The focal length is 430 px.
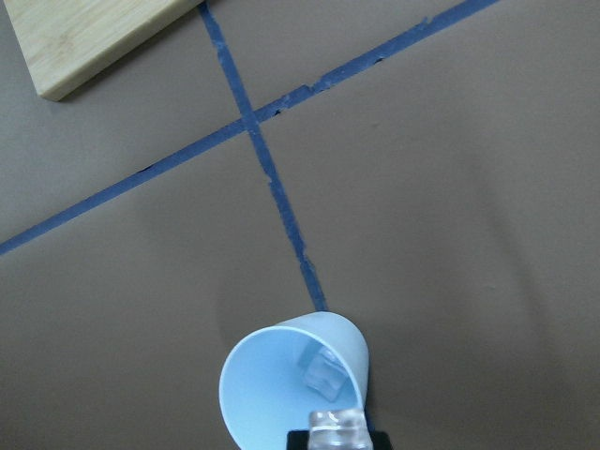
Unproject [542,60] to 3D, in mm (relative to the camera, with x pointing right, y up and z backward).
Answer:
(142, 96, -255)

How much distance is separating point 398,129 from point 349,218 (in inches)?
2.61

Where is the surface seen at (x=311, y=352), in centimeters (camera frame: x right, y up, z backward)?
(0.7, -8.8, -29.4)

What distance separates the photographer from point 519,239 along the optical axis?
0.261 metres

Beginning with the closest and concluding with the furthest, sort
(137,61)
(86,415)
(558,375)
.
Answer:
1. (558,375)
2. (137,61)
3. (86,415)

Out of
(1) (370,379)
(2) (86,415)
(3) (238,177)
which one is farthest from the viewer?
(2) (86,415)

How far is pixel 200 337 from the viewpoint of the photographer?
330 mm

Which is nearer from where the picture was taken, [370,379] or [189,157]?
[370,379]

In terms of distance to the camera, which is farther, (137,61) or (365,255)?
(137,61)

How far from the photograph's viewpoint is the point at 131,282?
0.348 m

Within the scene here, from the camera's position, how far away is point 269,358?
269 millimetres

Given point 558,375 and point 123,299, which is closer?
point 558,375

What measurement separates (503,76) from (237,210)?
0.639 feet

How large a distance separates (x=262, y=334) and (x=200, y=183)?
0.143m

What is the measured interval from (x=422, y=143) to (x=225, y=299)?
177 mm

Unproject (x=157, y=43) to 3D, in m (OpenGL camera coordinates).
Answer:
(-0.110, 0.139, -0.334)

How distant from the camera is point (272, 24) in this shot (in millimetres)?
305

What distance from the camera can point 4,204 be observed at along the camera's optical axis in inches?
15.26

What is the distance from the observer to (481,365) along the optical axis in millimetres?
269

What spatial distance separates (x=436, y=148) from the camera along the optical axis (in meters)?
0.274

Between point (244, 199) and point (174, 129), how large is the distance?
79 mm

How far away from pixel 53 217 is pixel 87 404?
161 millimetres

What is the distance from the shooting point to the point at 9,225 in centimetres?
38.6
